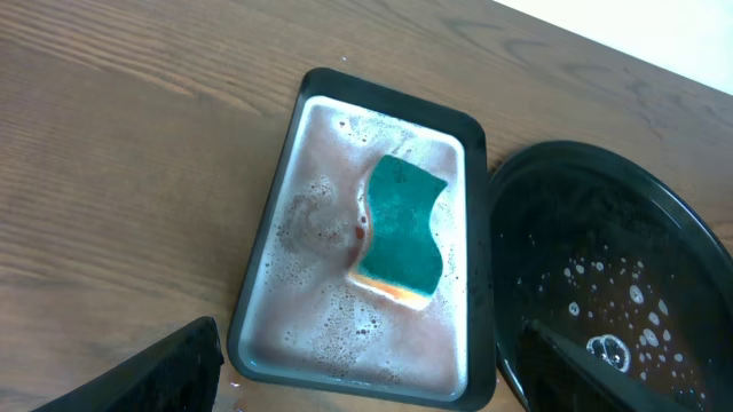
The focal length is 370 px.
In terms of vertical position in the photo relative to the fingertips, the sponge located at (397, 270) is further up.
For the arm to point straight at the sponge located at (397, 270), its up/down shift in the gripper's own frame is 10 centimeters down.
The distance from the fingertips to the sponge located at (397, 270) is 19 centimeters.
